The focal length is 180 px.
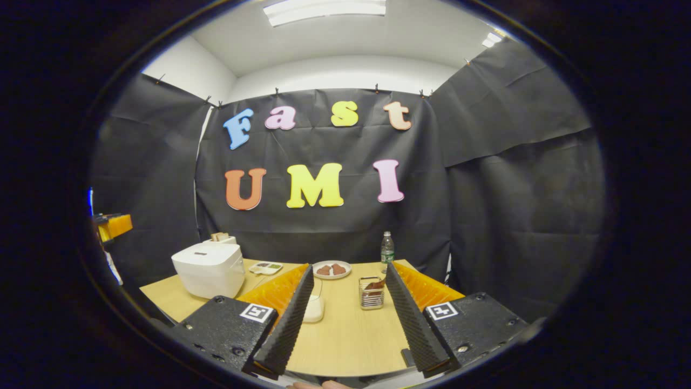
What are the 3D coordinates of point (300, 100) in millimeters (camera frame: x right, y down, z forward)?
(-356, -846, 1081)

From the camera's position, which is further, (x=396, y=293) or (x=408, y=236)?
(x=408, y=236)

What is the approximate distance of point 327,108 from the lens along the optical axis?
43.48 inches

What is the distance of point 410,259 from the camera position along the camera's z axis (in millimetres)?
1069

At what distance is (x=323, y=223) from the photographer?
104.3 cm

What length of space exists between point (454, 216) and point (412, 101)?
107.4cm

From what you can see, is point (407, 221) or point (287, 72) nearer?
point (407, 221)

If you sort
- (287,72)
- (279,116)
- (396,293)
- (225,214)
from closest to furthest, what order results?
(396,293)
(225,214)
(279,116)
(287,72)

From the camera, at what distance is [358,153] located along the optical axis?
3.641 ft

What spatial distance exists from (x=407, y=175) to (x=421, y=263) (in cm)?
71.0

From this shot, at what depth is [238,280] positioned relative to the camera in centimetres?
46.9

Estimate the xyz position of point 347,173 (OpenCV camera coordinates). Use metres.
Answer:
(0.001, -0.184, 1.102)

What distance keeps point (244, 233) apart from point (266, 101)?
1.124 metres

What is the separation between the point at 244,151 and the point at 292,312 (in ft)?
4.133

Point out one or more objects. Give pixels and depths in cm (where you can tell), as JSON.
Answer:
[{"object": "light wooden table", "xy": [345, 337]}, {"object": "small white tray", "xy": [262, 267], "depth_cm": 77.7}, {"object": "wire chopstick holder", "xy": [371, 293]}, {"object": "bottle", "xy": [386, 250], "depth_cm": 75.1}]

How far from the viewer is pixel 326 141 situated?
1.104 m

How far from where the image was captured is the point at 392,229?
1070 millimetres

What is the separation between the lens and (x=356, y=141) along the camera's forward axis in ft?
3.687
